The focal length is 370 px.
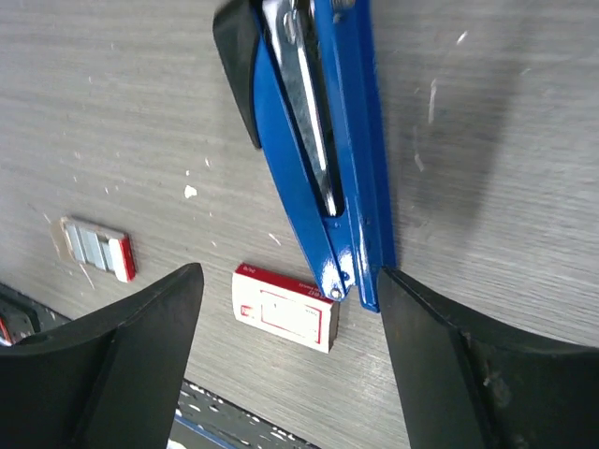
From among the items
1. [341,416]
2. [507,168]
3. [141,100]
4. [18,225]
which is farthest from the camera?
[18,225]

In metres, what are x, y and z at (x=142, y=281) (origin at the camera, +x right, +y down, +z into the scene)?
(-0.125, 0.043, 0.302)

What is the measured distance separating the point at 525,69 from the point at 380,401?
0.202 m

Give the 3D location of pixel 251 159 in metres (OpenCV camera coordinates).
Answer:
(-0.024, -0.039, 0.206)

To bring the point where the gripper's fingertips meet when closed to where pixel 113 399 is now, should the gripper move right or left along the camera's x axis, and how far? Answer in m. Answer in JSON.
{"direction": "left", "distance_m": 0.036}

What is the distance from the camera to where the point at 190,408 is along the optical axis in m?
0.355

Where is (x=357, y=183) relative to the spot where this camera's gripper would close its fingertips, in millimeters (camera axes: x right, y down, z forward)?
(28, -36, 2)

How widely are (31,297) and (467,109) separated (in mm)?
478

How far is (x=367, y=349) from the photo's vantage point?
22.5cm

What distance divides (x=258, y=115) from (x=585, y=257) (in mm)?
150

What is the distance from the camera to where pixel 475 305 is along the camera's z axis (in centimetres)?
18.2

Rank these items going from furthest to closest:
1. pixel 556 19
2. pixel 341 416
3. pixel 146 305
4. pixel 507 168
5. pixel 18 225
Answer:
pixel 18 225 → pixel 341 416 → pixel 507 168 → pixel 556 19 → pixel 146 305

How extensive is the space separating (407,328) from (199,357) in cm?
24.4

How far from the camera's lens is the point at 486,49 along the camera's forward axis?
0.453 ft

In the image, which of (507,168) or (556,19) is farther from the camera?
(507,168)

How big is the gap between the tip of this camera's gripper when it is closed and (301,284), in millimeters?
75

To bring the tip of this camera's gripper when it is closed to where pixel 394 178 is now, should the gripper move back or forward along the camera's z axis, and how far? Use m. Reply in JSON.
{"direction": "forward", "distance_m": 0.025}

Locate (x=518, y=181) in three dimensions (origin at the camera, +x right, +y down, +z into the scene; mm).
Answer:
(93, -20, 151)

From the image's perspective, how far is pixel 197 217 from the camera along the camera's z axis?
0.798 feet

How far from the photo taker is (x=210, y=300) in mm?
273

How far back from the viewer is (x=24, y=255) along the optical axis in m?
0.381

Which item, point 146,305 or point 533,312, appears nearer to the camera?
point 146,305

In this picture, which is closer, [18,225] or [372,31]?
[372,31]

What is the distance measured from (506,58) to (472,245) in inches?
3.13

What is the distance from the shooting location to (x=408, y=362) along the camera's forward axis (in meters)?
0.110

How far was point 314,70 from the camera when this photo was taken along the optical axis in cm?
14.3

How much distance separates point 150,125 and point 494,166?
19.4 centimetres
